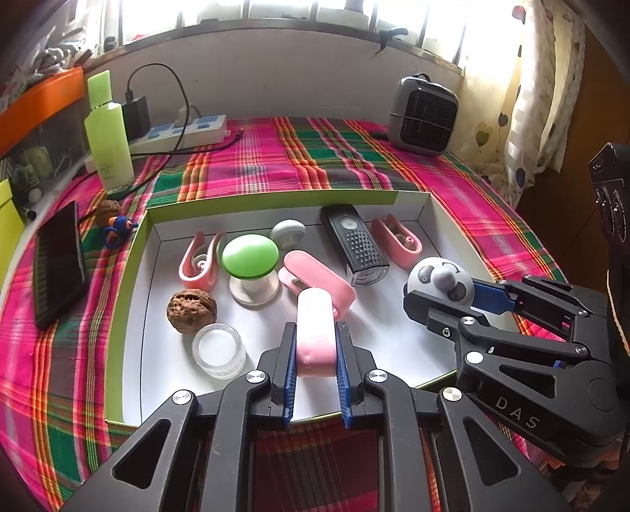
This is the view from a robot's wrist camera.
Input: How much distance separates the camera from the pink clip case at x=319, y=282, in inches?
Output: 5.4
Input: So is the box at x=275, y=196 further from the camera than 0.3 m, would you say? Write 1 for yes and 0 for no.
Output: 0
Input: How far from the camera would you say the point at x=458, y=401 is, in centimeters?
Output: 6.0
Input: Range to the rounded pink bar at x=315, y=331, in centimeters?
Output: 10.6
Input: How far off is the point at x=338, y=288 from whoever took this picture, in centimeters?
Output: 13.6
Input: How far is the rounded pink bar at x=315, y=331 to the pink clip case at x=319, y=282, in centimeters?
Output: 3.6
